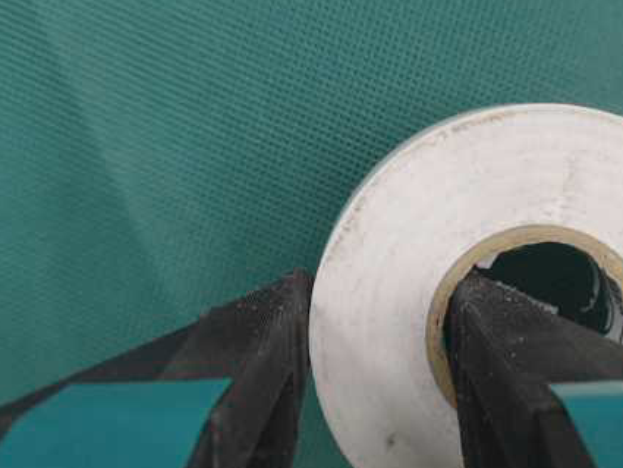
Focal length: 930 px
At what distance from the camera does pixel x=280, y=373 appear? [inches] 5.3 in
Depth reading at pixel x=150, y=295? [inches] 7.5 in
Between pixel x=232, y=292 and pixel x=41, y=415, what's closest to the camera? pixel x=41, y=415
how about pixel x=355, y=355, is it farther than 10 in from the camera no
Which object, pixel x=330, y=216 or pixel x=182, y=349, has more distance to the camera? pixel x=330, y=216
